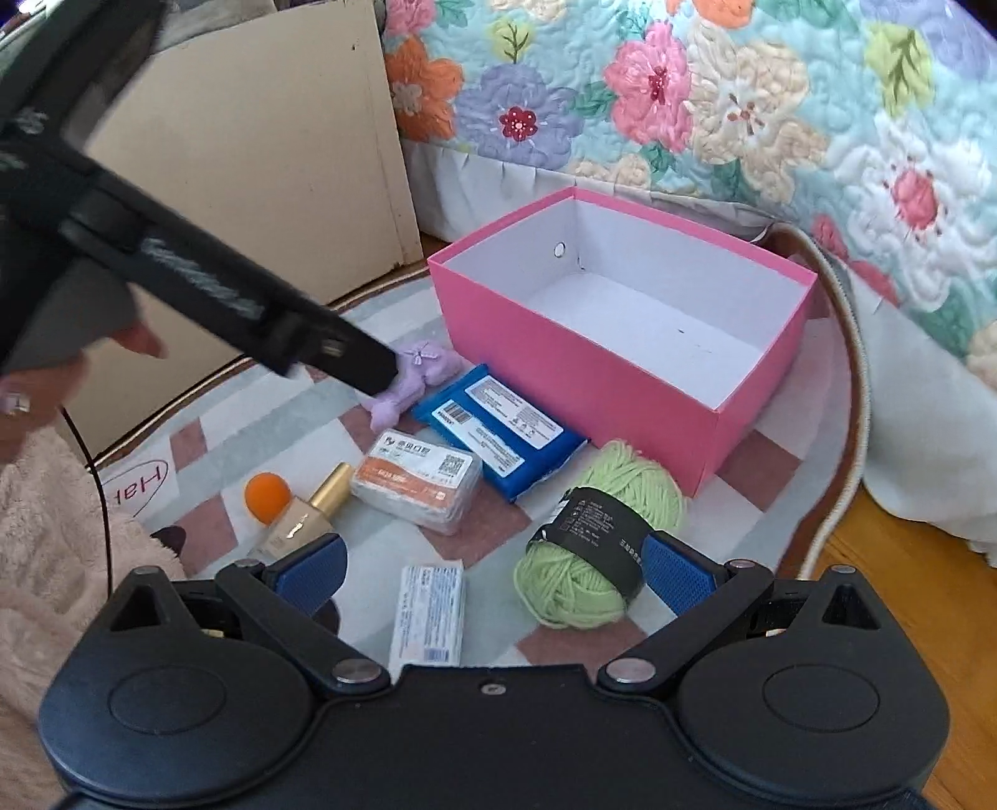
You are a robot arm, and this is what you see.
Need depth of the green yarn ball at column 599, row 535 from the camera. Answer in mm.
256 millimetres.
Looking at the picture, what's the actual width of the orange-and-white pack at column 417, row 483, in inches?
2.4 inches.
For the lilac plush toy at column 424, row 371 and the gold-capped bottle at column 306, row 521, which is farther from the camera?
The lilac plush toy.
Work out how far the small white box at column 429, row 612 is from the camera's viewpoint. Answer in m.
0.276 metres.
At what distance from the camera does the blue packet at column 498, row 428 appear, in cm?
37.4 centimetres.
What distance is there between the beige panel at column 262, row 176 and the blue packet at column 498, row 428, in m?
0.385 metres.
